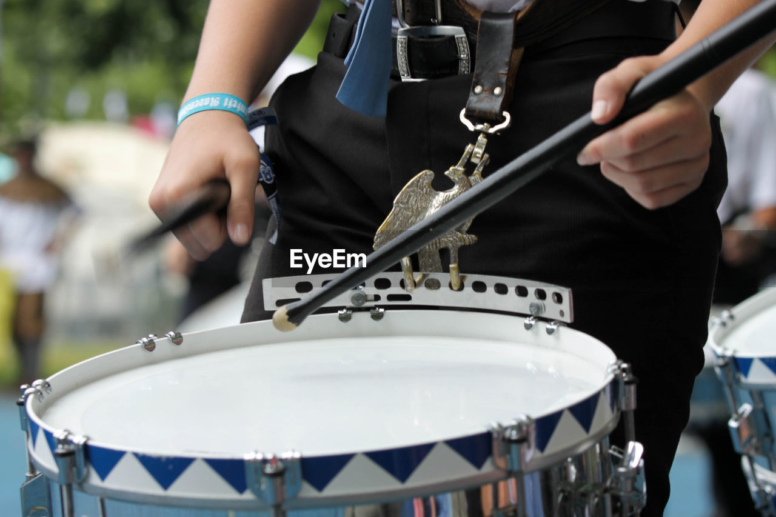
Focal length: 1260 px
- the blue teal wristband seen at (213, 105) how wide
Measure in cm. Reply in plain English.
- Probably around 1.2 cm.
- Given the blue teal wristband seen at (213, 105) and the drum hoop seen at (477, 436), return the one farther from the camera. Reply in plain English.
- The blue teal wristband is farther.
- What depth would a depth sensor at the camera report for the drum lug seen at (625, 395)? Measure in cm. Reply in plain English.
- It's roughly 78.8 cm from the lens.
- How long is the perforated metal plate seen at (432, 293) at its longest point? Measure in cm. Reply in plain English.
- around 23.3 cm
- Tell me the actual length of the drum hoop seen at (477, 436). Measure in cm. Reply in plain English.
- That's around 34.9 cm.
